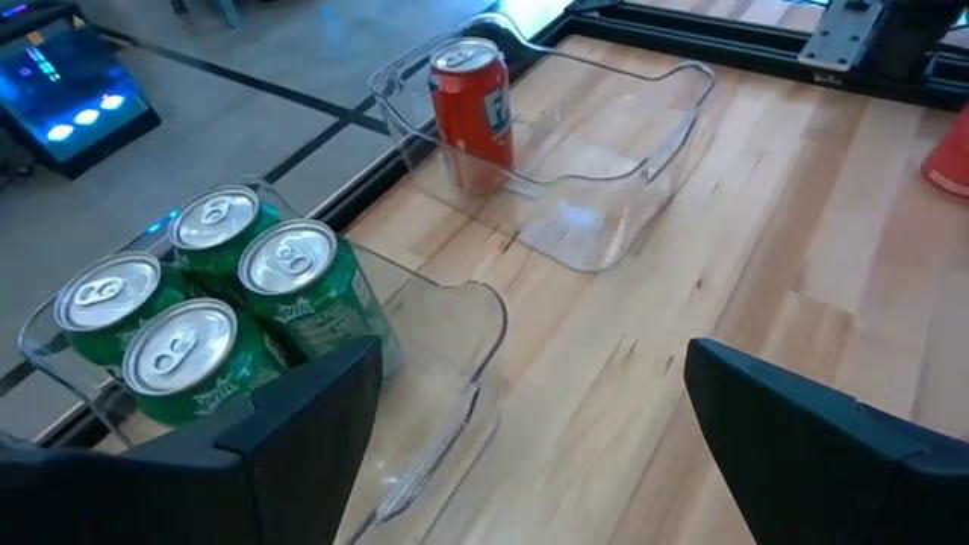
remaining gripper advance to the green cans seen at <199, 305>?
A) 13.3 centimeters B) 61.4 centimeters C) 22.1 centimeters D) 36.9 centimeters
A
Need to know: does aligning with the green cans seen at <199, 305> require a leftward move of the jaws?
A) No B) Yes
B
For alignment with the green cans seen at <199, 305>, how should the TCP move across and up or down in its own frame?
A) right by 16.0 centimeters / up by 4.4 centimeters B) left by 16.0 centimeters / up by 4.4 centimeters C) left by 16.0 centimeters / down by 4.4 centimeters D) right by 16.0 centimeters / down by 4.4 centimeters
C
